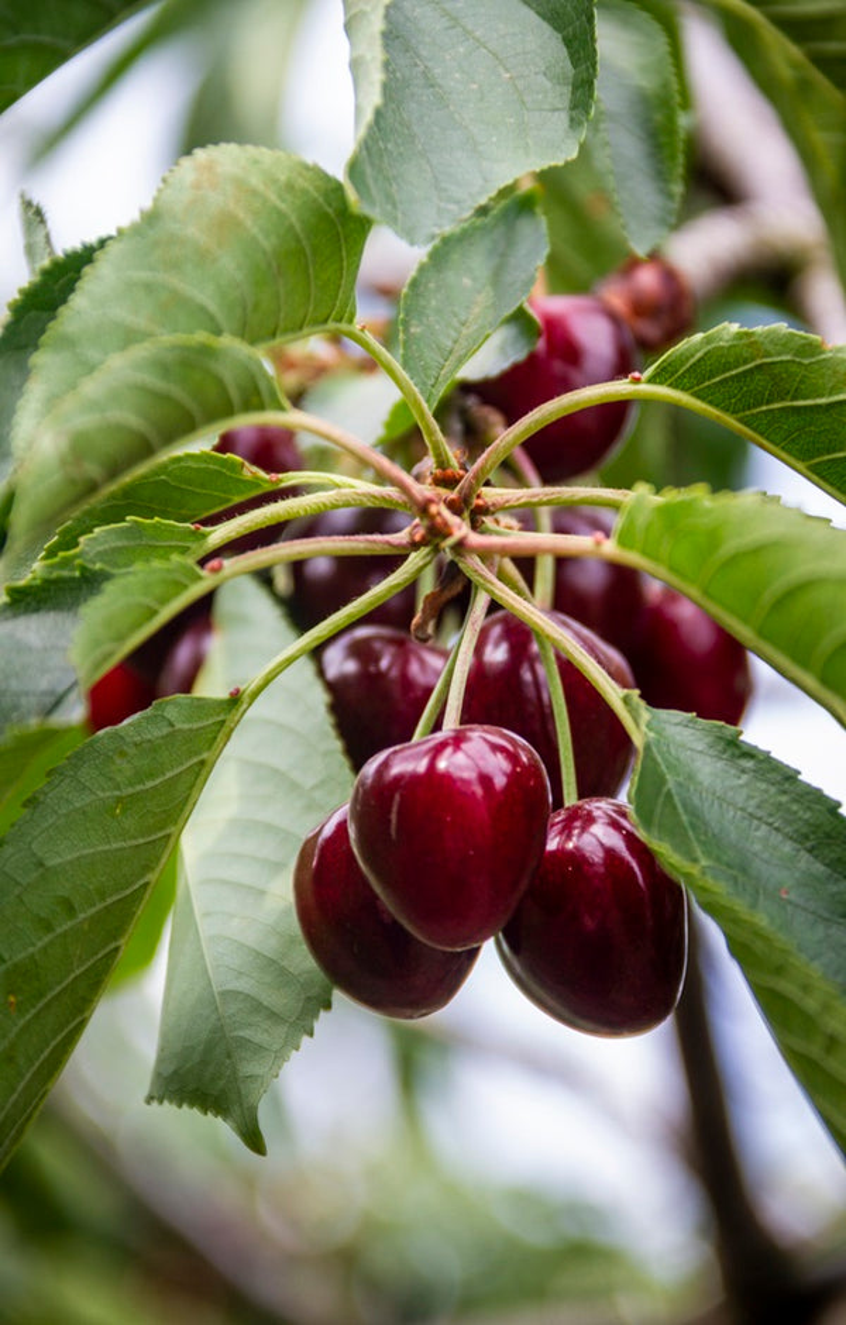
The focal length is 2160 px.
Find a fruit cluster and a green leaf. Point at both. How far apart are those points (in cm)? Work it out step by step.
Fruit cluster: at (506, 726), depth: about 26.1 cm
Green leaf: at (247, 884), depth: about 27.0 cm
Gap in the image plane: about 3.8 cm
Depth gap = 27.0 - 26.1 = 0.9 cm
Distance = sqrt(gap in the image plane^2 + depth gap^2) = sqrt(3.8^2 + 0.9^2) = 3.9 cm
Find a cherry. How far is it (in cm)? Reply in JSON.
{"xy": [599, 925], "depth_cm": 23.6}
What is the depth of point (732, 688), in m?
0.30
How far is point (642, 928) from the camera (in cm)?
23.7
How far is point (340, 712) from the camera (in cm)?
27.4
